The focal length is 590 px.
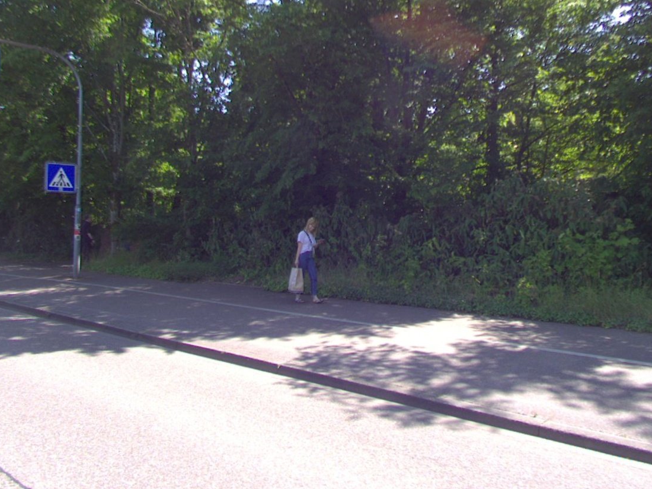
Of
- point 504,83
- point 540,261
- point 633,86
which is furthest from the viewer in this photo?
point 504,83

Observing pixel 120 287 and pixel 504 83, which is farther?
pixel 120 287

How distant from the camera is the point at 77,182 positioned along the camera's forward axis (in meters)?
16.7

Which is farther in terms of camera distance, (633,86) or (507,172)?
(507,172)

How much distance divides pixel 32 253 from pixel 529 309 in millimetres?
22168

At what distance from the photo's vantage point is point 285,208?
1498 cm

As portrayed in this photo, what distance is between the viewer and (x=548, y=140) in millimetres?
15124

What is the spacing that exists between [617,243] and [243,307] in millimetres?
6624

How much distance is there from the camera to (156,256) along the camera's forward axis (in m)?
17.4

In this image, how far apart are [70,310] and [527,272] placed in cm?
856

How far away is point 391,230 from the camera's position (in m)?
12.4

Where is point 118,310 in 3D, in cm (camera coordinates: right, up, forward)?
(-385, -119, 1129)

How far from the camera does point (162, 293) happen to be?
1384 centimetres

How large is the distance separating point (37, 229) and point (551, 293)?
2351 cm

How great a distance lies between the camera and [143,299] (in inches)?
505

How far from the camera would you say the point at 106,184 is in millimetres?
20234

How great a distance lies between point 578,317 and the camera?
8.63 meters

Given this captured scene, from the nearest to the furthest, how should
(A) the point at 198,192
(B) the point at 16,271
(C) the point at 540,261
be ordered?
(C) the point at 540,261
(A) the point at 198,192
(B) the point at 16,271

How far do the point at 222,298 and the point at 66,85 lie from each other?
10119 mm

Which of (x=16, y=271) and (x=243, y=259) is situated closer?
(x=243, y=259)

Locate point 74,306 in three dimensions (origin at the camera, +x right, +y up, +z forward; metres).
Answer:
(-4.85, -1.16, 11.75)

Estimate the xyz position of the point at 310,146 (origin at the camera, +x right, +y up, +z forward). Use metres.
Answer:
(-0.36, 2.25, 13.83)

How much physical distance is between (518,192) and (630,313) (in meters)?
3.43
